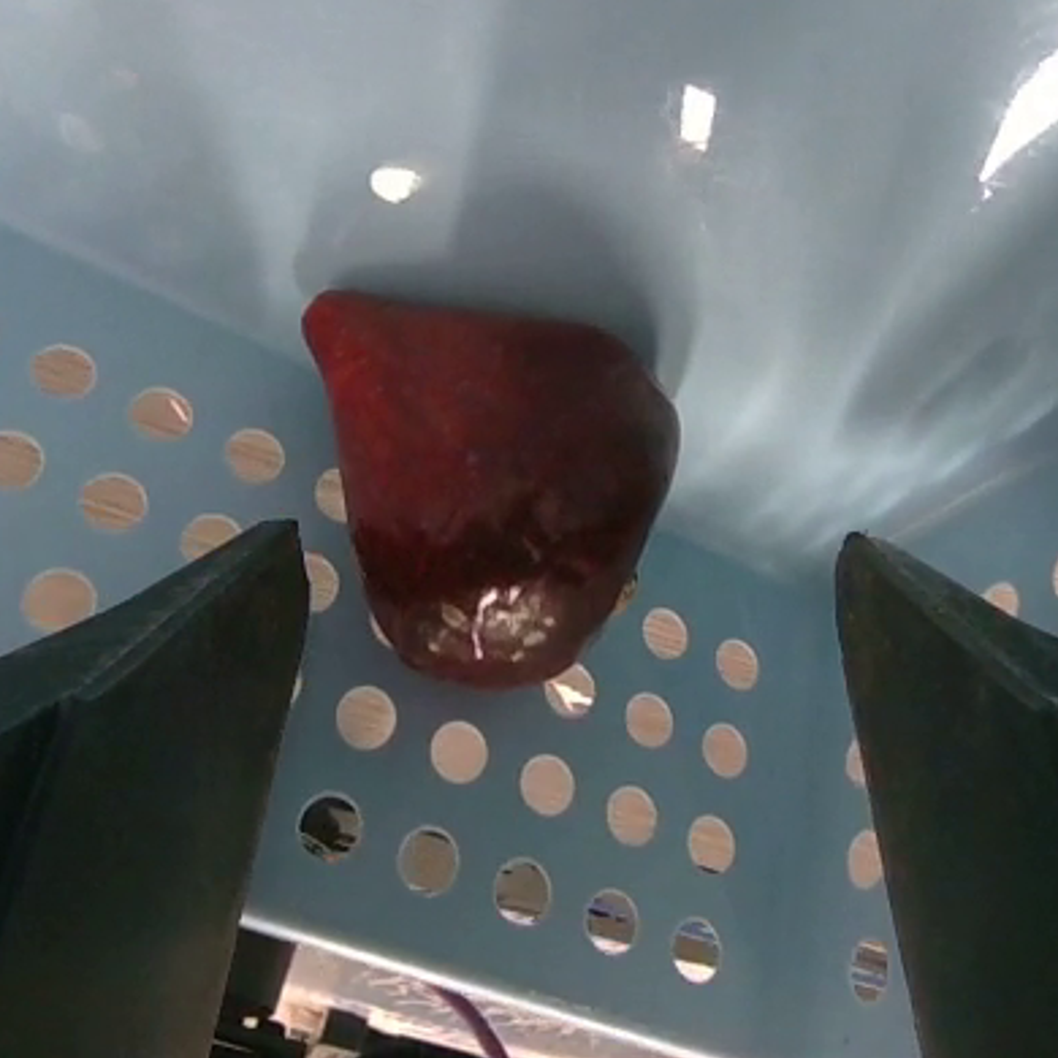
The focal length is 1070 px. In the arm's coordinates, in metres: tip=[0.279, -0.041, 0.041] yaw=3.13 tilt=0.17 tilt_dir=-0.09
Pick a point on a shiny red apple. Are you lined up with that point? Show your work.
Shiny red apple: at (508, 446)
Where the gripper would land: (568, 546)
Error right in the image ≈ -0.008 m
Error up in the image ≈ 0.019 m
Image right, in the arm's axes = (cos(yaw), sin(yaw)) = (cos(3.13), sin(3.13)) = (-1.000, 0.012)
Image up, in the arm's axes = (-sin(yaw), cos(yaw)) = (-0.012, -1.000)
Move = error right * image right + error up * image up = -0.008 * (-1.000, 0.012) + 0.019 * (-0.012, -1.000) = (0.008, -0.019) m
New position = tip + move = (0.279, -0.041) + (0.008, -0.019) = (0.287, -0.060) m
Distance to move = sqrt(0.008^2 + (-0.019)^2) = 0.021 m
Lined up (within 0.02 m)? 0.021 >= 0.02, so no
